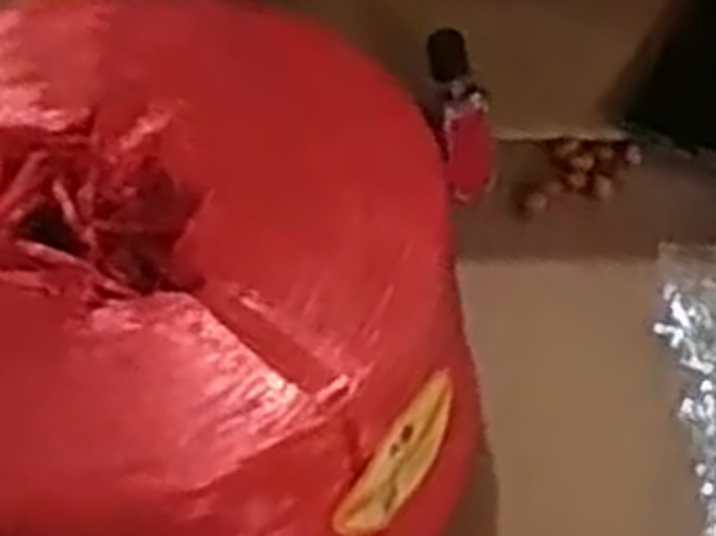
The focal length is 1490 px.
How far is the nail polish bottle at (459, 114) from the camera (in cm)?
68.3
